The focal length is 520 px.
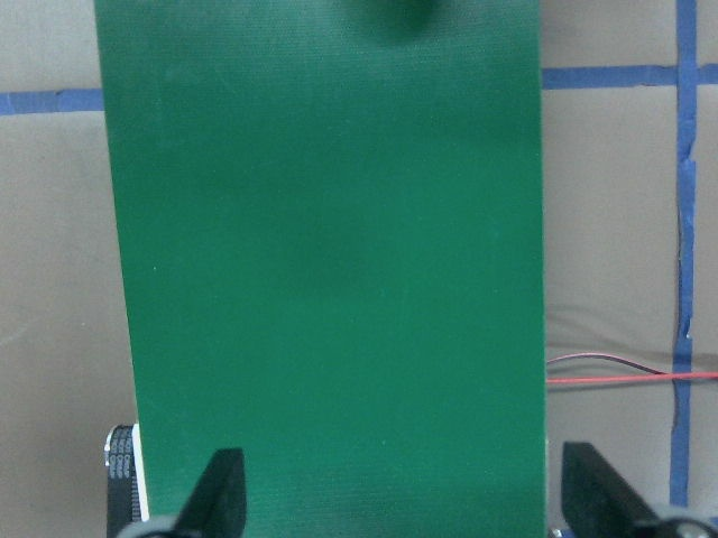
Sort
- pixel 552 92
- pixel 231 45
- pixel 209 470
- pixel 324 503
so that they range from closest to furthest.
pixel 209 470 → pixel 231 45 → pixel 324 503 → pixel 552 92

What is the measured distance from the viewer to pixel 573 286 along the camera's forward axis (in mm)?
262

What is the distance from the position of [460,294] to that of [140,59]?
0.135 meters

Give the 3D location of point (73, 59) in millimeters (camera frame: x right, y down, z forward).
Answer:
(-135, -98, 243)

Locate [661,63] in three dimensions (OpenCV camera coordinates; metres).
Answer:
(0.145, -0.100, 0.251)

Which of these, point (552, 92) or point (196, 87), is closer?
point (196, 87)

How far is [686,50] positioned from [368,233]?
192 millimetres

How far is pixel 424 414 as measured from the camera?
0.191 m

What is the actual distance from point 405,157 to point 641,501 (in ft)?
0.396

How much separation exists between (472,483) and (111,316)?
0.185 meters

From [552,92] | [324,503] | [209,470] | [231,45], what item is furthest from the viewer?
[552,92]

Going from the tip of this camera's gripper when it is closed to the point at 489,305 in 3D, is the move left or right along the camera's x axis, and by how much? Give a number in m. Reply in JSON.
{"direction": "right", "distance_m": 0.034}

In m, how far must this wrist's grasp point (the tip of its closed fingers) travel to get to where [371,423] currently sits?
0.032

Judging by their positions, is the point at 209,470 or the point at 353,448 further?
the point at 353,448

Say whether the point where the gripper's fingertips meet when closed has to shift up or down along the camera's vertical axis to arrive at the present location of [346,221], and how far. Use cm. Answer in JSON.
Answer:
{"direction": "up", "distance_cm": 7.4}

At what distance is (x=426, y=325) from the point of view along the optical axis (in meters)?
0.187

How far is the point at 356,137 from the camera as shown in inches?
7.04

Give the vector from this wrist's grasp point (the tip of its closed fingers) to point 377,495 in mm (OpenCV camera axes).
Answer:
(-6, 27, 34)

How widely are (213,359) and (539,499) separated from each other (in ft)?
0.430

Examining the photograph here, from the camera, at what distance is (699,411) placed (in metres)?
0.270

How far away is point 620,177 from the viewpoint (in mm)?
256

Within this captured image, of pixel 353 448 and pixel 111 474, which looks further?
pixel 111 474

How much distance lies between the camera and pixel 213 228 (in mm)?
180

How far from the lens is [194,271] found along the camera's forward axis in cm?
18.2

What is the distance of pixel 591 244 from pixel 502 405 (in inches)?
4.42

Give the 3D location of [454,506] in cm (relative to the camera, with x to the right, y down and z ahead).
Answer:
(3.5, 8.9, 19.5)

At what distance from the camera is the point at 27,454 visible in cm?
26.3
